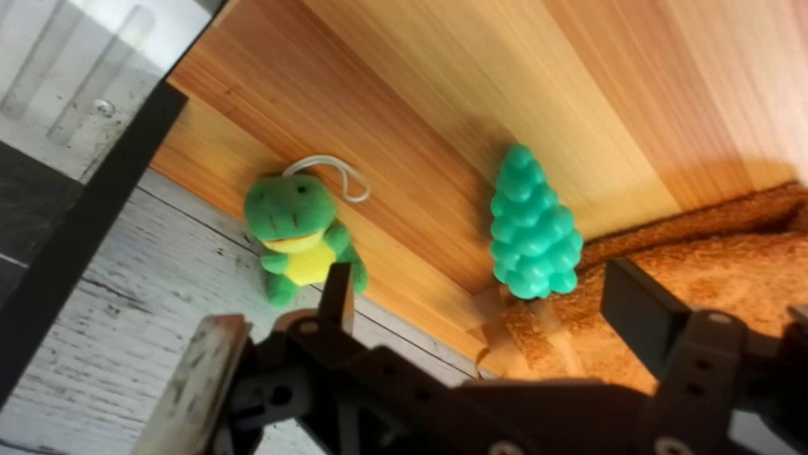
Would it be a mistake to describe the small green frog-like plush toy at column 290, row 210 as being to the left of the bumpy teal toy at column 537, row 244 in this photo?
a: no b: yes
a
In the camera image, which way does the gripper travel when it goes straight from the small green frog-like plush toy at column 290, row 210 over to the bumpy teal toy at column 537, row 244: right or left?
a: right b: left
a
